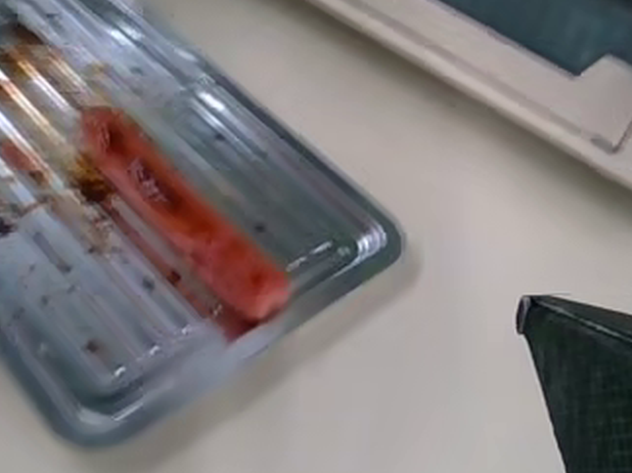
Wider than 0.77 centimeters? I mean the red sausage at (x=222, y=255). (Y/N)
Y
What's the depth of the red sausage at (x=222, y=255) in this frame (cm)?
Its depth is about 25.7 centimeters.
